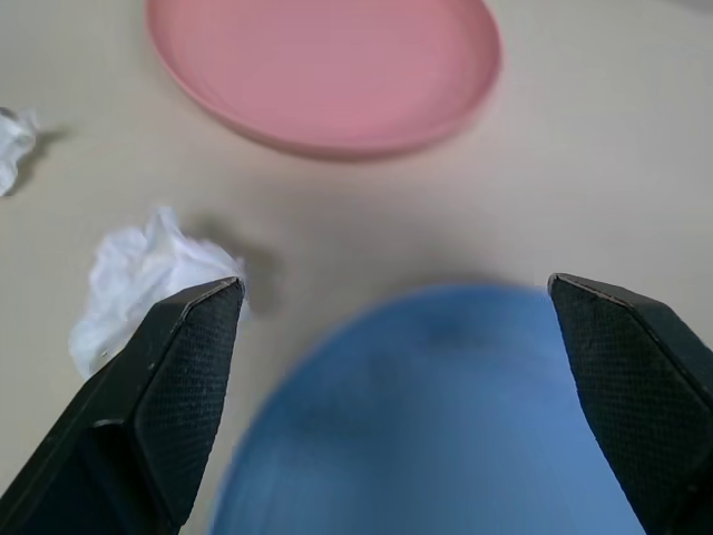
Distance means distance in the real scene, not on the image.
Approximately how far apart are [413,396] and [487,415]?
0.092ft

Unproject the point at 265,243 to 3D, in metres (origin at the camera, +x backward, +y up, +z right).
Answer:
(-0.195, 0.009, -0.039)

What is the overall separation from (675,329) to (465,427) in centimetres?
10.7

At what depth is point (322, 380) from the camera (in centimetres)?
16.1

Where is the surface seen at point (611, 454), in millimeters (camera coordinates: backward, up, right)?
(-77, -34, 45)

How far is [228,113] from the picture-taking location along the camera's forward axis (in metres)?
0.211

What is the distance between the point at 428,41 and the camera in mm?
278

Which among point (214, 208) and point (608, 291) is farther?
point (214, 208)

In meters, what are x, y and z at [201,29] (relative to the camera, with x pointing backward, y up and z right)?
(-0.248, 0.133, -0.086)

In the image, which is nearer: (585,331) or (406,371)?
(585,331)

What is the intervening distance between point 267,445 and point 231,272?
2.38 inches

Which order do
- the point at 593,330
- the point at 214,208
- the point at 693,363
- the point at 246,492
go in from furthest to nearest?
the point at 214,208 > the point at 246,492 > the point at 593,330 > the point at 693,363

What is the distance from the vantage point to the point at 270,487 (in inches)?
5.56

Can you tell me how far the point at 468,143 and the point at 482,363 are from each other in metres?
0.130

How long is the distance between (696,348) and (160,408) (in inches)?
3.08

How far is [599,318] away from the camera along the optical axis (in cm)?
8.0

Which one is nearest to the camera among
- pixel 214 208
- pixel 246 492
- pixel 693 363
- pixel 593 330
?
pixel 693 363

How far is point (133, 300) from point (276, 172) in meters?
0.096

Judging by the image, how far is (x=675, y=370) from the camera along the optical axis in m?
0.062

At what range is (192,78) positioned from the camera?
0.220 meters

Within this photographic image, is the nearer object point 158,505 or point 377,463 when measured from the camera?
point 158,505

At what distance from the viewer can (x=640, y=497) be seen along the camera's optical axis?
0.069 meters

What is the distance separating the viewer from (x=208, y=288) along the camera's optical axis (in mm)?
87
